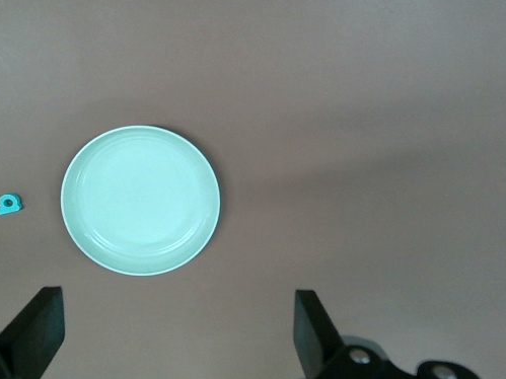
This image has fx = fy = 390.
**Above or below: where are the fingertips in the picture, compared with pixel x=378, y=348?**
Above.

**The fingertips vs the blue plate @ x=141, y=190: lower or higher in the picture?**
Lower.

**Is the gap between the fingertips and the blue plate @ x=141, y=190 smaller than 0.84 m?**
Yes.

